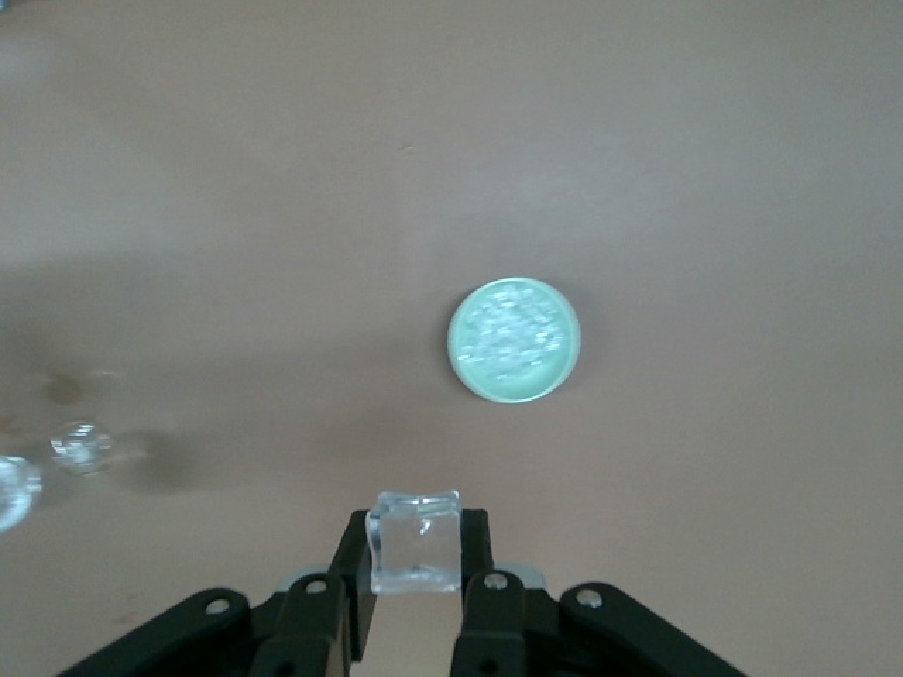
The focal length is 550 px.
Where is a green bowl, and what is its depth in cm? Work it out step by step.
Location: (515, 327)
Edges: (447, 340), (579, 340)
Apparent size = 579 - 447 = 132 px
Physical size: about 14.0 cm
Distance from the camera = focal length * physical size / apparent size = 550 * 14.0 / 132 = 58.3 cm
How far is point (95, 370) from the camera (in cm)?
64.6
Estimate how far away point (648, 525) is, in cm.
66.2
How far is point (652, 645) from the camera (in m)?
0.09
